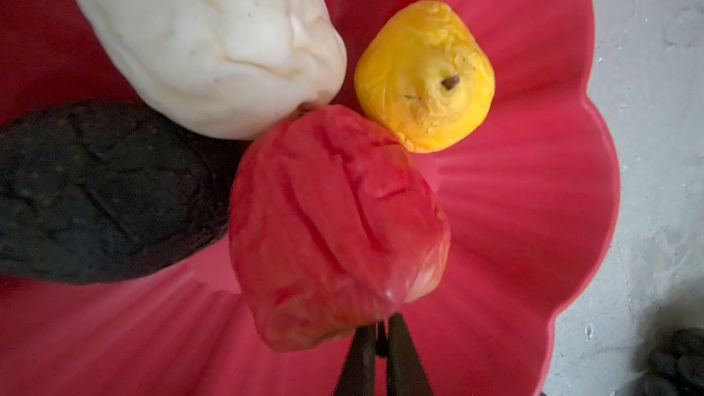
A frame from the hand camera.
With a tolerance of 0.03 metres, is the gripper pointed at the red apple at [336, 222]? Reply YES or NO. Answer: NO
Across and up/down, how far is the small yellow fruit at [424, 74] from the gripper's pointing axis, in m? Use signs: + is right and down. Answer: [0.016, -0.072]
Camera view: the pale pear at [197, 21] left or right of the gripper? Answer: left
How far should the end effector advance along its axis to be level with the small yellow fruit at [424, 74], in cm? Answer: 3.6
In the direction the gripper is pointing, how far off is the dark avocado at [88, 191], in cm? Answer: 0.6
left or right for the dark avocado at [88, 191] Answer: left
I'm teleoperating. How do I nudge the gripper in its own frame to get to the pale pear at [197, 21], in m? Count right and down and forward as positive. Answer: [-0.043, -0.087, 0.015]
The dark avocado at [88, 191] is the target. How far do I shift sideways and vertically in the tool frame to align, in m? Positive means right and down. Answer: [-0.079, -0.048]
